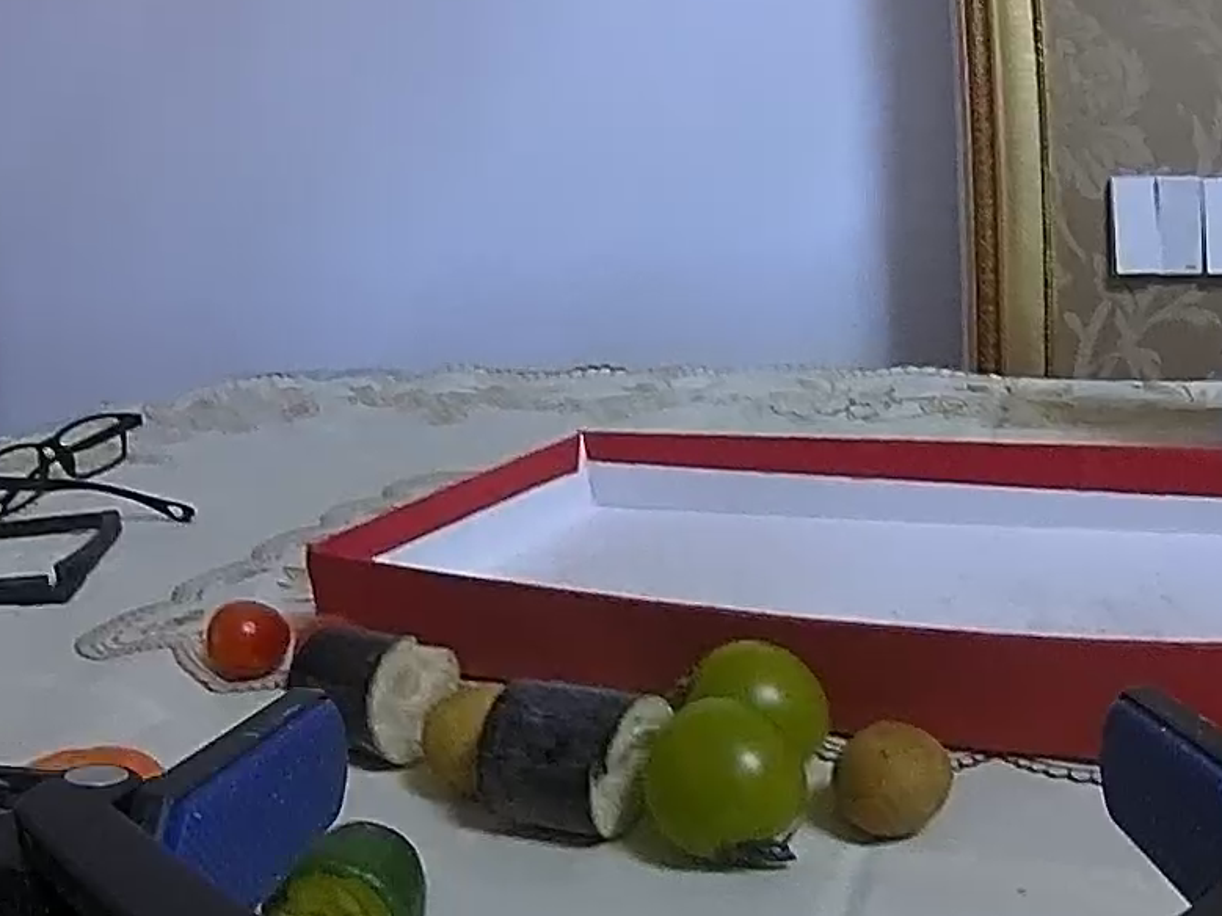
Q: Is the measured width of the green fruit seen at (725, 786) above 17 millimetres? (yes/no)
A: yes
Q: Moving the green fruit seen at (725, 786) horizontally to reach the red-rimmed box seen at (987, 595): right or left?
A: right
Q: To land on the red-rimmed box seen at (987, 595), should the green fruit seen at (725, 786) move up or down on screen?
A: up
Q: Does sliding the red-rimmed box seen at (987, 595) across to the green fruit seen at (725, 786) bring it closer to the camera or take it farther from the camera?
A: closer
